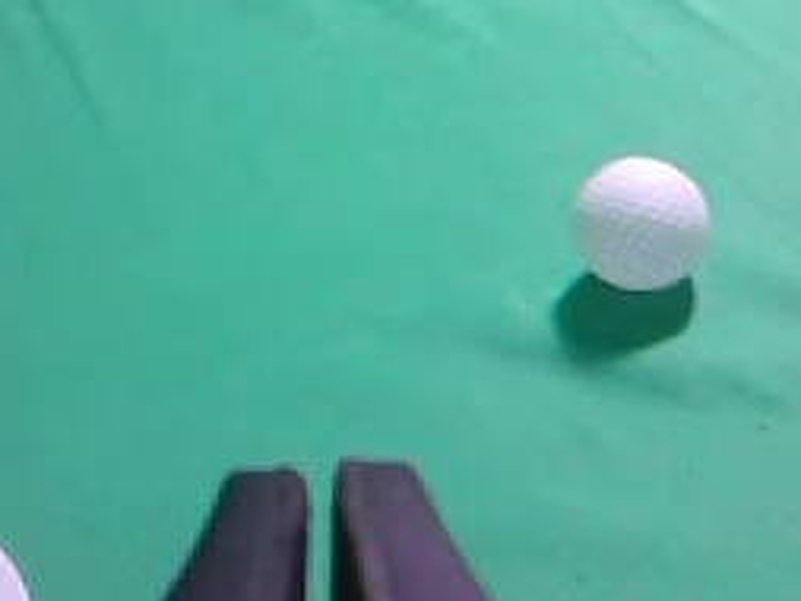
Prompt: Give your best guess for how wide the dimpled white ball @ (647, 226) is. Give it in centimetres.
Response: 3.6 cm

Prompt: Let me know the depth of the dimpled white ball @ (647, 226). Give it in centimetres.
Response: Around 45.4 cm.

